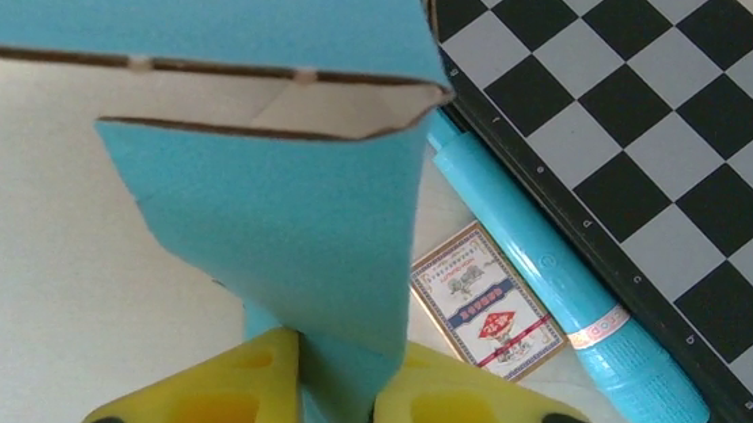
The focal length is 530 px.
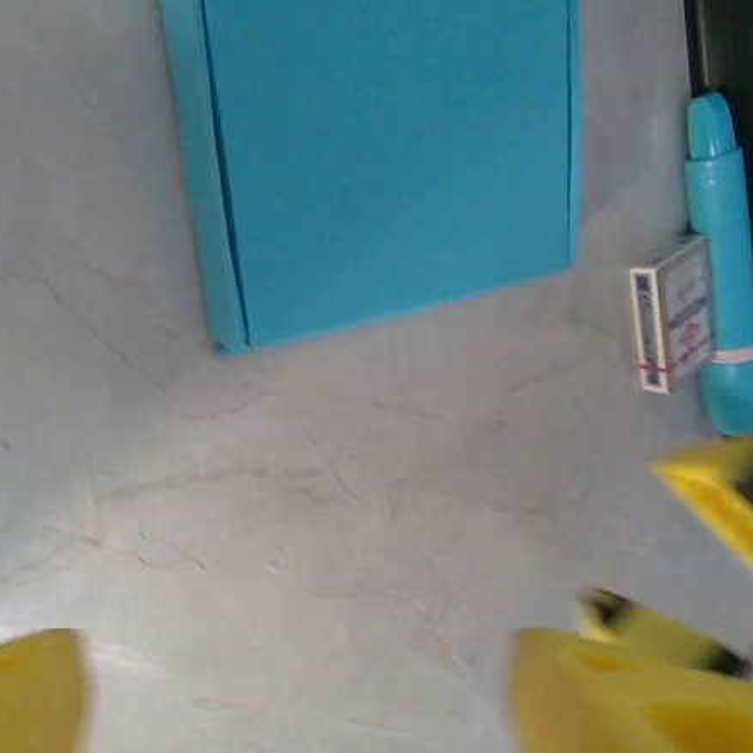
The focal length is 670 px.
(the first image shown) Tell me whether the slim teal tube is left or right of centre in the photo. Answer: right
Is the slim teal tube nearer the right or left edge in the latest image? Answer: right
